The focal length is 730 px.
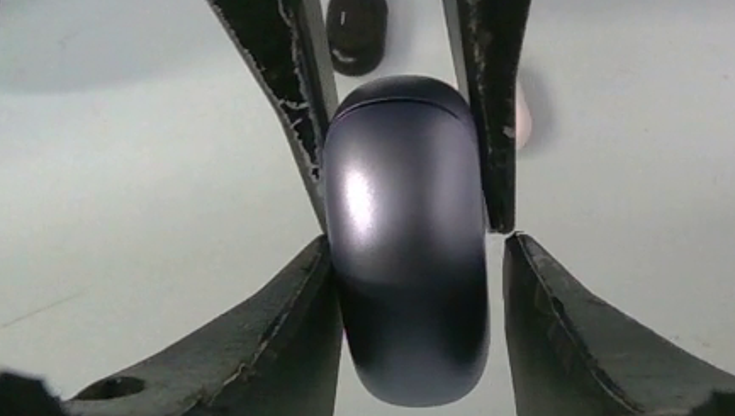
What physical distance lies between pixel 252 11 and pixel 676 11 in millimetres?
440

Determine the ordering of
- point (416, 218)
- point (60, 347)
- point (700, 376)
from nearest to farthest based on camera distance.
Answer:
point (700, 376) < point (416, 218) < point (60, 347)

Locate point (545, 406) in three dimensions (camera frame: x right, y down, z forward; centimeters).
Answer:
(2.5, 2.8, 10.2)

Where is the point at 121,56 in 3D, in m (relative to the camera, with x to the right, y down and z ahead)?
(-0.158, -0.098, 0.480)

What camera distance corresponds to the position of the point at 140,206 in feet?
1.449

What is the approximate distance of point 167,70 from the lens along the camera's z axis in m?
0.475

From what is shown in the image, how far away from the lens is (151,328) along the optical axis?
0.415 metres

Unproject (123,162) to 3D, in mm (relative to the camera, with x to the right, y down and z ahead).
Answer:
(-147, -28, 453)

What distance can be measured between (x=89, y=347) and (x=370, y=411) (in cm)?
15.7

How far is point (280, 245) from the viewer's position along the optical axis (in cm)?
42.9

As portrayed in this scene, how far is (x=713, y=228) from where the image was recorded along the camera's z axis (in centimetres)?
42.3

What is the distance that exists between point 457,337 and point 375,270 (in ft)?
0.063

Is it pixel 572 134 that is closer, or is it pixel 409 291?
pixel 409 291

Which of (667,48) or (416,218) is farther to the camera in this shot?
(667,48)

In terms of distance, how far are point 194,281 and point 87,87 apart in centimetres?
15.1

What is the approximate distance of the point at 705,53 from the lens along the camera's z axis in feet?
1.534

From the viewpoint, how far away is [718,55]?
46.6 cm

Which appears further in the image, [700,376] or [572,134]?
[572,134]

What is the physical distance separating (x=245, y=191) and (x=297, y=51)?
12.69 inches

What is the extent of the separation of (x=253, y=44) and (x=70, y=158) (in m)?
0.367

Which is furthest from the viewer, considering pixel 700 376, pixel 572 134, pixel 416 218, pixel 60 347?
pixel 572 134

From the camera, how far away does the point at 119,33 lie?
0.488 meters

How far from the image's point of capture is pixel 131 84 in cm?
47.3
